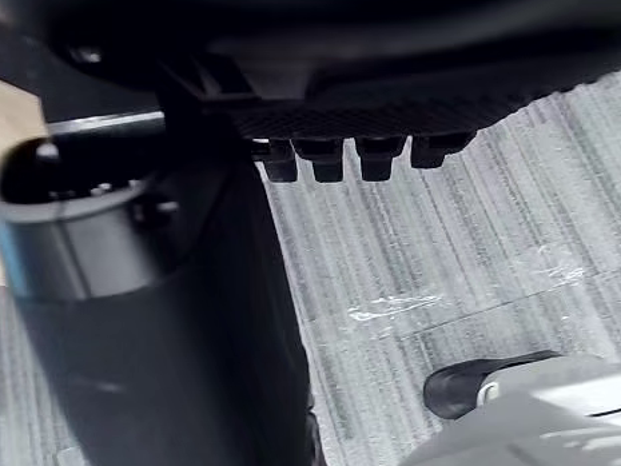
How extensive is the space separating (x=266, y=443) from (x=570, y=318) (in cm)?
61.2

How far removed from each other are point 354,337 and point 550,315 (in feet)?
0.930

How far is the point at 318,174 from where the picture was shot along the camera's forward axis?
0.133 m

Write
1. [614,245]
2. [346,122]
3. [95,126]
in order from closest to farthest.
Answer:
[95,126] → [346,122] → [614,245]

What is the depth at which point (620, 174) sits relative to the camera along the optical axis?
0.564m

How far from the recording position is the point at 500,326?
1.864ft

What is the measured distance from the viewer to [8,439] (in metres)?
0.740

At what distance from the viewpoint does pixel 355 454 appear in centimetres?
58.7

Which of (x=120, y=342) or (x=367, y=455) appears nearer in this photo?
(x=120, y=342)

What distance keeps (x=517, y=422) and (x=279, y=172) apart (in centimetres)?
19.2

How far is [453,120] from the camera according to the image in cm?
7.4

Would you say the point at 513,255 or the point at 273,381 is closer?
the point at 273,381

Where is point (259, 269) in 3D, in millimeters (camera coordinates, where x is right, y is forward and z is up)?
(-8, 67, -6)

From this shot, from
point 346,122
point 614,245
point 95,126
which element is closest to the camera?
point 95,126

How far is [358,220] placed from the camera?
2.153 ft

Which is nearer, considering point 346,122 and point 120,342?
point 120,342

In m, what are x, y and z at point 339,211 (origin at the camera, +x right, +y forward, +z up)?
(0.050, 0.668, 0.035)

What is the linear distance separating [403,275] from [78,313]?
0.597m

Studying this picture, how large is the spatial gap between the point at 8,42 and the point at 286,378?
0.209ft

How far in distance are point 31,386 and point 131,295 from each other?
88.4 cm

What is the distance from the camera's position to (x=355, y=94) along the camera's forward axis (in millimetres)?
61

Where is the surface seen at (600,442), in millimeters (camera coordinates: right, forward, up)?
(121, 162, -88)

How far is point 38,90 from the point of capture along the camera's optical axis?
0.170 feet
